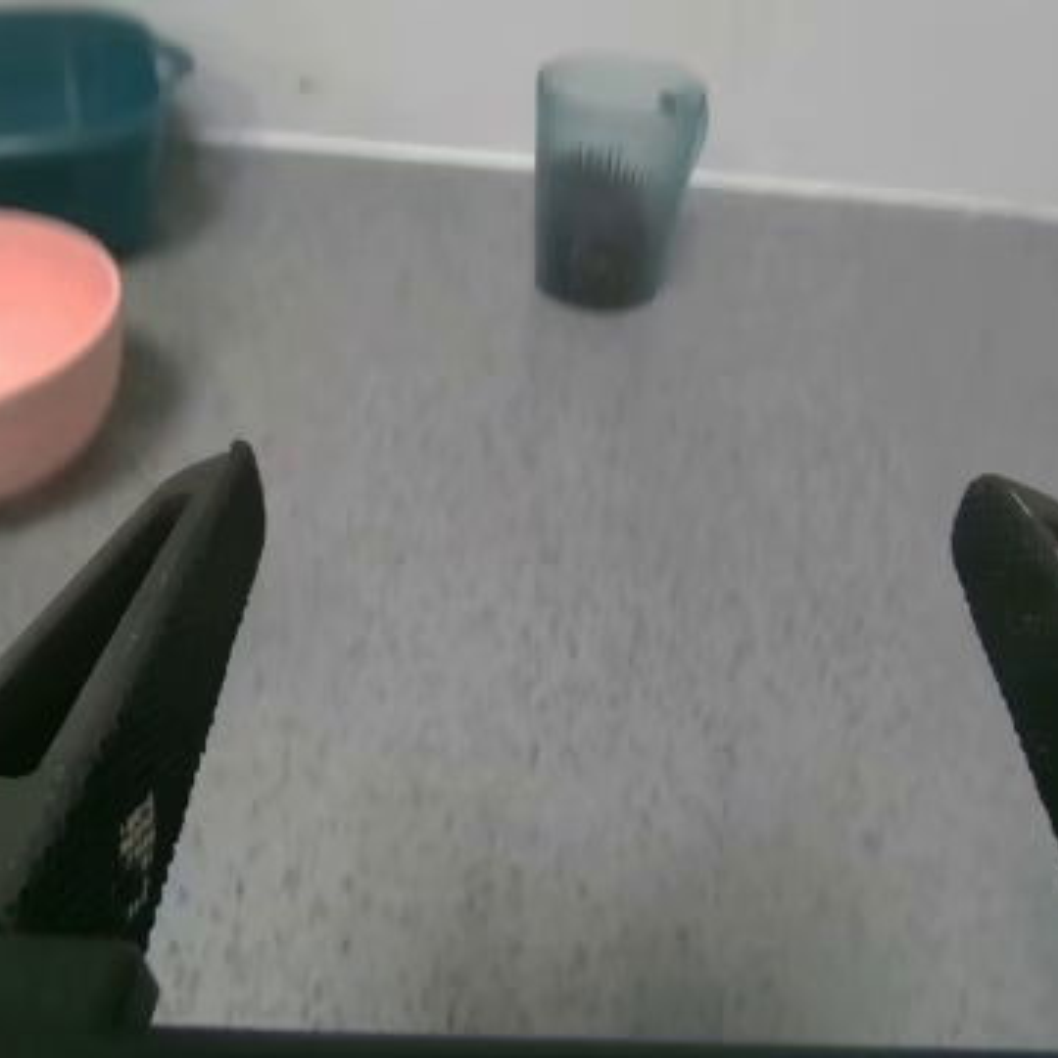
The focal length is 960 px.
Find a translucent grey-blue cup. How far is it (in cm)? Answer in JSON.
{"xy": [642, 130], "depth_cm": 44.4}
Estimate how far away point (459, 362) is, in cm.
47.6
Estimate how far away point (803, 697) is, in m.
0.339
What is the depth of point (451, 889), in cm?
27.8
